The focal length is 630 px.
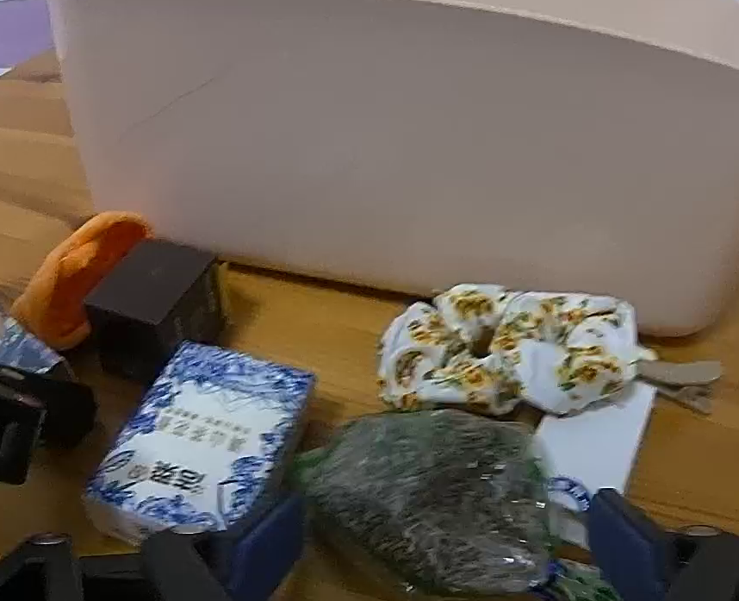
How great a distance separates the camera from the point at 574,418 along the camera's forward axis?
183mm

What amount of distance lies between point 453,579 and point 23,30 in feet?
2.673

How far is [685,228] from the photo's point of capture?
190 millimetres

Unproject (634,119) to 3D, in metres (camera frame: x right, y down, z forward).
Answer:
(0.074, -0.053, 0.168)

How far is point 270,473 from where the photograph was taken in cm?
16.1

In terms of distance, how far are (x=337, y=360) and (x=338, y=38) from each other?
0.106 meters

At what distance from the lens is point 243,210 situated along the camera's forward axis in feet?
0.744

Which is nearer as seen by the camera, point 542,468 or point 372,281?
point 542,468

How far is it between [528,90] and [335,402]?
11.2 cm

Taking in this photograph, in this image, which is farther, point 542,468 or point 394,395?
point 394,395

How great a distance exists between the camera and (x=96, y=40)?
0.190 meters

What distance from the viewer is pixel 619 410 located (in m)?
0.186

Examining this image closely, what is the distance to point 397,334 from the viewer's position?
198 mm

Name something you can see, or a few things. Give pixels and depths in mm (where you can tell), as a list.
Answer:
- white card (595, 435): 179 mm
- scrunchie (509, 349): 192 mm
- green clear-wrapped packet (442, 512)

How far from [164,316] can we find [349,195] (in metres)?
0.071

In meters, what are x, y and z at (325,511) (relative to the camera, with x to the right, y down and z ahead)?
(-0.012, 0.053, 0.158)

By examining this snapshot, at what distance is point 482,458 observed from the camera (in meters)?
0.156

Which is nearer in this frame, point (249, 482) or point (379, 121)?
point (249, 482)
